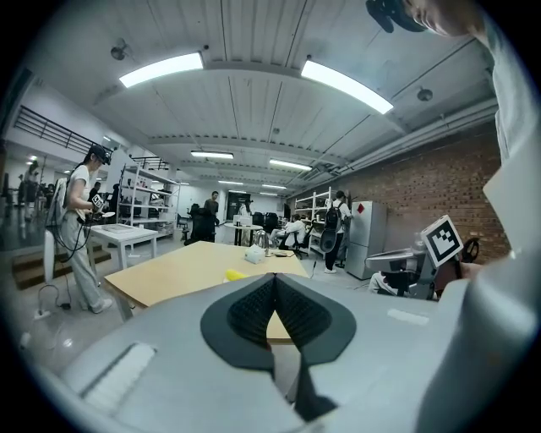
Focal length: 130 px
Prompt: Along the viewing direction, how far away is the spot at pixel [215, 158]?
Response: About 398.9 centimeters.

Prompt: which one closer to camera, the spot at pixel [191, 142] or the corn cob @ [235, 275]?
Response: The corn cob @ [235, 275].

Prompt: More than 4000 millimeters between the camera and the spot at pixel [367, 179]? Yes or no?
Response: No.

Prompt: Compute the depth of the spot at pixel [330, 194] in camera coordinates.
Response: About 330.6 centimeters.

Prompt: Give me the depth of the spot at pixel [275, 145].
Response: About 292.2 centimeters.

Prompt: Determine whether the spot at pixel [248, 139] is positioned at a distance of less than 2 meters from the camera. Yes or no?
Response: No.

